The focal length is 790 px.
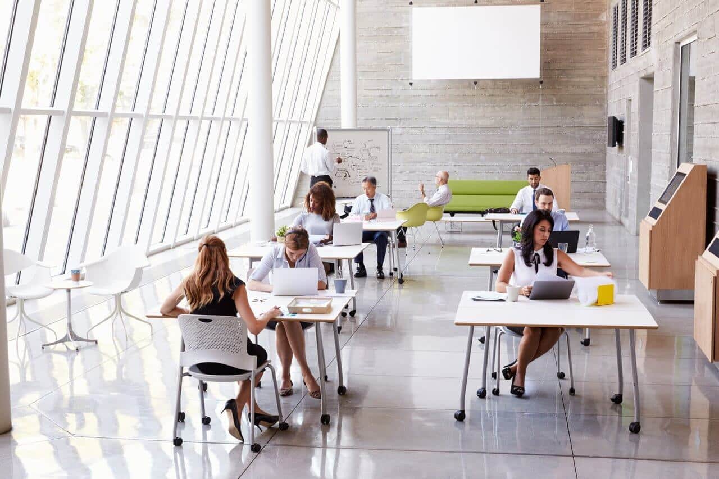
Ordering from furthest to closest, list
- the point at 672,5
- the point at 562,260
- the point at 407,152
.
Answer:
the point at 407,152 → the point at 672,5 → the point at 562,260

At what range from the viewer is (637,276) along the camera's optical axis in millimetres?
9727

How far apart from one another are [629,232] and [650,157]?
1452 millimetres

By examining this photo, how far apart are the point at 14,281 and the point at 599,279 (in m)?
5.69

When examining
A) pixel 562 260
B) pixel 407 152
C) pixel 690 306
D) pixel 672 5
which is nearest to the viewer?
pixel 562 260

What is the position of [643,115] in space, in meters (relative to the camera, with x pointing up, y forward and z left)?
(2.06, 13.03, -4.70)

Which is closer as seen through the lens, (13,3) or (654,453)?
(654,453)

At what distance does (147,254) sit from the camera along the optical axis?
11375 mm

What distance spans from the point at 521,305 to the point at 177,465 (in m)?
2.24

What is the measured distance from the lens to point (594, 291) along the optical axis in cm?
486

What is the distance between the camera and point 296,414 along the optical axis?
5.04m

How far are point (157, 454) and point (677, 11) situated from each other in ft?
26.3

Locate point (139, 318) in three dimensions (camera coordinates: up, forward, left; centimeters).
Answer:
(-74, 731, 205)

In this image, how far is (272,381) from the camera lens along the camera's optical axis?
567 centimetres

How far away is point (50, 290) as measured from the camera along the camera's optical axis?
6930mm

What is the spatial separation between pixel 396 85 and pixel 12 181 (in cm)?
1211

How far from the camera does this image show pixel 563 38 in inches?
709

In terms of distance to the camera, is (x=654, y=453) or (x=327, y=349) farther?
(x=327, y=349)

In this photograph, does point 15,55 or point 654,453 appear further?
point 15,55

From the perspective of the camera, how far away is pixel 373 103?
1898 centimetres

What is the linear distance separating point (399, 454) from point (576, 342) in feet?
9.64

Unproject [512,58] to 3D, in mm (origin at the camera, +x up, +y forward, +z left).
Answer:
(4075, 17734, -3436)

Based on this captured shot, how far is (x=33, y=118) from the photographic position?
26.1ft
